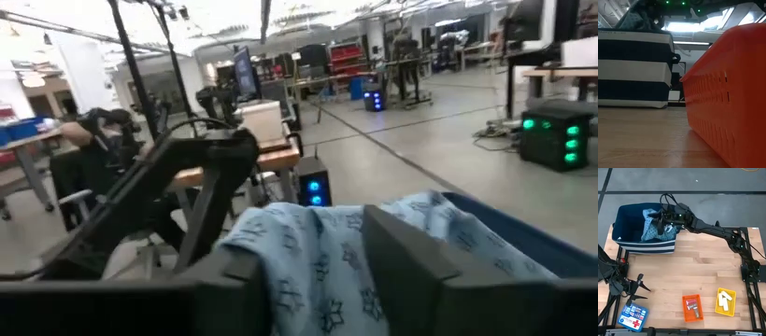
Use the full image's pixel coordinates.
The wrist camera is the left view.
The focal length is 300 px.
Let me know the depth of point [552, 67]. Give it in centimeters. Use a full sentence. Relative to the camera, point [552, 67] sits at a depth of 257.9 centimeters.
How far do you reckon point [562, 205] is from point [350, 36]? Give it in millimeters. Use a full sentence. Point [562, 205] and point [350, 36] sit about 4196 millimeters from each other.
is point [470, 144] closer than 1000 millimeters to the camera no
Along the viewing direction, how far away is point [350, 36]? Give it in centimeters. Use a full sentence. Along the camera's viewing axis, point [350, 36] is 529.3 centimeters out.
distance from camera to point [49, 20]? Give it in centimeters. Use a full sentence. The camera is separated from point [49, 20] by 409.0 centimeters.
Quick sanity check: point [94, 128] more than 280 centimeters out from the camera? no
